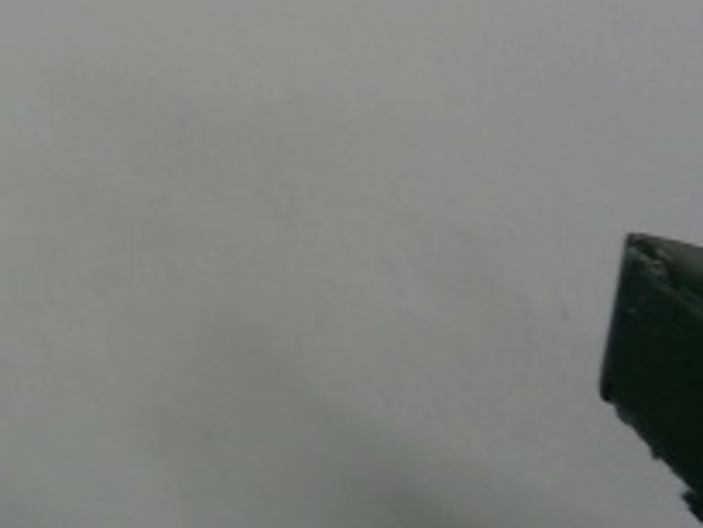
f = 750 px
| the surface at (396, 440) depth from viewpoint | 14.6 cm. |
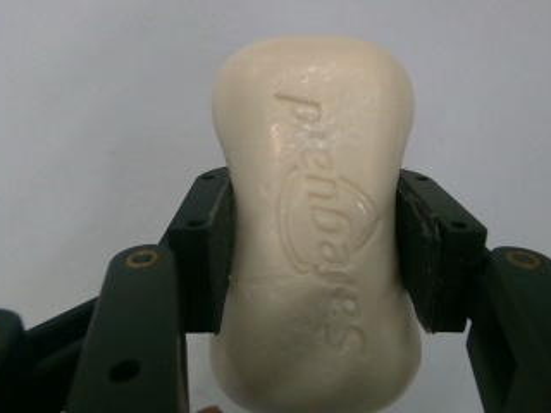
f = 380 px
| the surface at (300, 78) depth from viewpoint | 7.6 cm. |
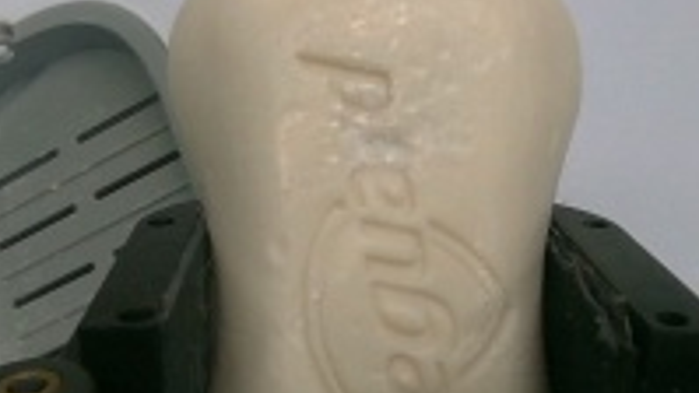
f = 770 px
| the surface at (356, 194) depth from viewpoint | 7.7 cm. |
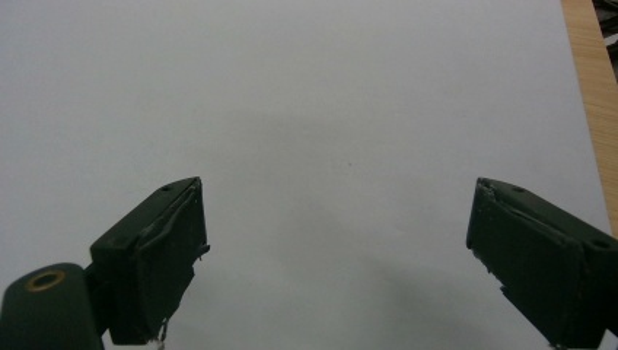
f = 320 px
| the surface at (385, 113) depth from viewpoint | 17.5 cm. |
